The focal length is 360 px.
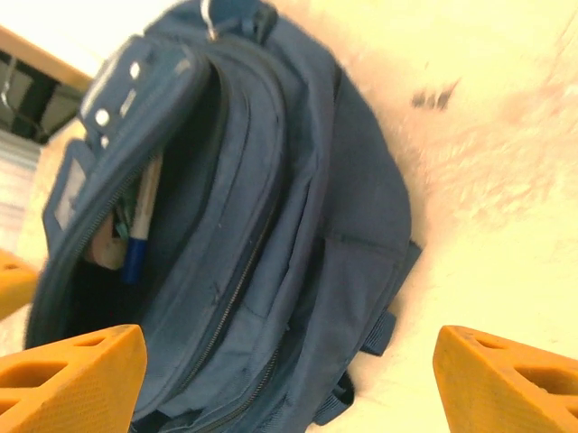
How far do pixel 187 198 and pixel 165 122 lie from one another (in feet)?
0.160

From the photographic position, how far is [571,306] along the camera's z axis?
0.178 m

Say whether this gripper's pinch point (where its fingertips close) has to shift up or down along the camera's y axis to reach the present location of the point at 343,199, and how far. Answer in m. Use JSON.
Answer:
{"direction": "up", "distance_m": 0.042}

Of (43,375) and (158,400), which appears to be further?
(158,400)

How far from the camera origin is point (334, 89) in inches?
8.74

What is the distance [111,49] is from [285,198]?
1.905 ft

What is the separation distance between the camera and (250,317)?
0.190 metres

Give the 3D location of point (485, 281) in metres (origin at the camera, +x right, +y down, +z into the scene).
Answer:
(0.114, 0.039, 0.203)

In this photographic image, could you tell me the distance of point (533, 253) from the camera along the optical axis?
0.193 metres

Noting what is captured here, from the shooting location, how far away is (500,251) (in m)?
0.203

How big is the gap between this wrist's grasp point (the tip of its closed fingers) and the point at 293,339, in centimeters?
9.8

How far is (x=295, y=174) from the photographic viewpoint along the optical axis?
0.194 meters

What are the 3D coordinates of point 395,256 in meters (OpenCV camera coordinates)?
(0.063, 0.025, 0.207)

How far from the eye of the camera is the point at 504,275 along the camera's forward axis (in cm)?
19.8

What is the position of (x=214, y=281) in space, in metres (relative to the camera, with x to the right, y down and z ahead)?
(-0.040, 0.037, 0.196)

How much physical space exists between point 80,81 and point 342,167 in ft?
2.225

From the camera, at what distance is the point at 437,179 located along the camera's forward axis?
0.776ft

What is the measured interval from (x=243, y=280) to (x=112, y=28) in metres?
0.564

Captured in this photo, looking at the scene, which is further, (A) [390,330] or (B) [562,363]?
(A) [390,330]

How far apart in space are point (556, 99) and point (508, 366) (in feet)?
0.673

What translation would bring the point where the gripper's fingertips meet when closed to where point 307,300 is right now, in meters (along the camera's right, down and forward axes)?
(0.010, 0.012, 0.094)

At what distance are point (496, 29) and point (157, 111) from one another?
0.757 feet

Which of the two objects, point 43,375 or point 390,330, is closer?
point 43,375

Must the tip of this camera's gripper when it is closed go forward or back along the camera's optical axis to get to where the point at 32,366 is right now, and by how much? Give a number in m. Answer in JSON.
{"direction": "back", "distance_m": 0.022}

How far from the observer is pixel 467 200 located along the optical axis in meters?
0.222
